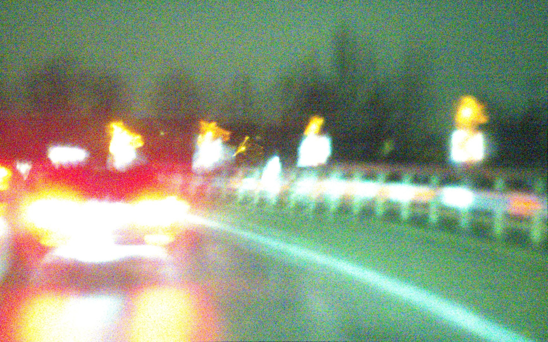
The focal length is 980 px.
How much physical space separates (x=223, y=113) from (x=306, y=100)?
7.76 metres

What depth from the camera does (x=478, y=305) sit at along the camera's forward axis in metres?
10.4

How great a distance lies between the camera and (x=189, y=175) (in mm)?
32640

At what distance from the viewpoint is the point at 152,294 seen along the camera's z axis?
35.5 ft

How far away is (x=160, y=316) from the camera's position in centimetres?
1017

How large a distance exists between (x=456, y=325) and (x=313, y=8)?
16.8 meters

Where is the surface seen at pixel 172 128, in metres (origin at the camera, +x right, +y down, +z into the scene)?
(-3.32, -1.28, 32.65)

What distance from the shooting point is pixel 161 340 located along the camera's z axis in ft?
28.2

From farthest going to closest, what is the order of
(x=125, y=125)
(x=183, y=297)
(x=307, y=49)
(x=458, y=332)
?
(x=125, y=125) > (x=307, y=49) > (x=183, y=297) > (x=458, y=332)

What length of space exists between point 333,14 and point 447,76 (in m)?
7.85

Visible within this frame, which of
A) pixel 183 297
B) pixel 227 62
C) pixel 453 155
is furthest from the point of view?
pixel 227 62

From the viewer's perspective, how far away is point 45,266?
10.5 metres

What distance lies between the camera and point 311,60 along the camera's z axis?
82.9ft

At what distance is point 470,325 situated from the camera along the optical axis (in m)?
9.32

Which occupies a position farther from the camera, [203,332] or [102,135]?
[102,135]

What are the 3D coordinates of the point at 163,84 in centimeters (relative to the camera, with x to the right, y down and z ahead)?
(-441, -335, 3962)

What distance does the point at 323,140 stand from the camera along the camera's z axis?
25.4 meters

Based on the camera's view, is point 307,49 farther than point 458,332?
Yes

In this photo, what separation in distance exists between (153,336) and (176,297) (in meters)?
1.96

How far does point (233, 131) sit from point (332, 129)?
7.93 meters

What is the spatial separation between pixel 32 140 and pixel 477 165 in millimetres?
32364

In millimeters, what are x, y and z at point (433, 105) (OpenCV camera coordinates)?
(2944, -1119, 17819)

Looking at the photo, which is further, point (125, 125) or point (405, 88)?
point (125, 125)
